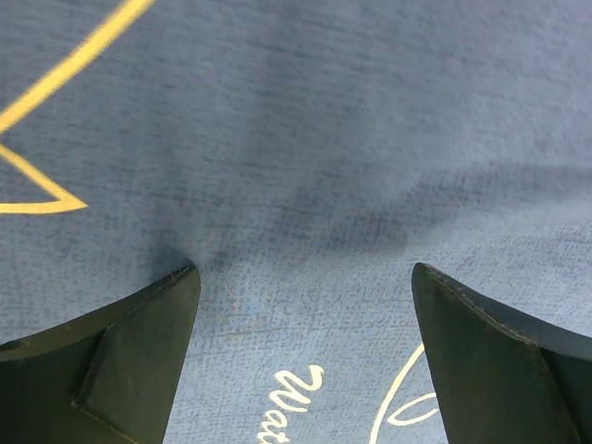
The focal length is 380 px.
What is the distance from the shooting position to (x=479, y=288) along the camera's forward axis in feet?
0.565

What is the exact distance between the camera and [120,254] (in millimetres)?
129

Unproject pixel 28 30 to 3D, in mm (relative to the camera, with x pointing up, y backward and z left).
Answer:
(47, -94, 66)

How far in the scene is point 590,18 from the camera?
0.393 ft

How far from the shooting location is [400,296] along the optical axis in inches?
6.50

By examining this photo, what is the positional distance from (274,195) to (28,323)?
0.099 metres

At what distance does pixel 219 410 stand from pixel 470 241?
138 millimetres

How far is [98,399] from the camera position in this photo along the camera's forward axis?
80 mm

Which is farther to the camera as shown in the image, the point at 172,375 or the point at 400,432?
the point at 400,432

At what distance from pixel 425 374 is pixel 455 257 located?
7.6 cm

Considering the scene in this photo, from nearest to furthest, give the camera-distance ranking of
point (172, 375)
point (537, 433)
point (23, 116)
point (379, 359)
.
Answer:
point (537, 433) < point (23, 116) < point (172, 375) < point (379, 359)

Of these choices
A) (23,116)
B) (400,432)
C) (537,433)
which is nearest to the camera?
(537,433)

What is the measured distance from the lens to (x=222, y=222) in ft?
0.427

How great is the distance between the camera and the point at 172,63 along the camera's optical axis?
0.104 meters

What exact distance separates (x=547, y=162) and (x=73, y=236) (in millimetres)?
171

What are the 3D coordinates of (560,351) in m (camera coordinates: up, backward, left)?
(-0.022, -0.065, -0.046)

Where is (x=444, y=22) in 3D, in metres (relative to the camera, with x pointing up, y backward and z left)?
(0.059, -0.112, -0.044)

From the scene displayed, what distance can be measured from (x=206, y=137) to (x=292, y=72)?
0.032 metres

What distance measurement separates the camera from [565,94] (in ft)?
0.432

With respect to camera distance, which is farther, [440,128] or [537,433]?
[440,128]

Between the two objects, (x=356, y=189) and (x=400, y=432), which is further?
(x=400, y=432)

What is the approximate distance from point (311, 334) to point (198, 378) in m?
0.053

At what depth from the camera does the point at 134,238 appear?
0.127m
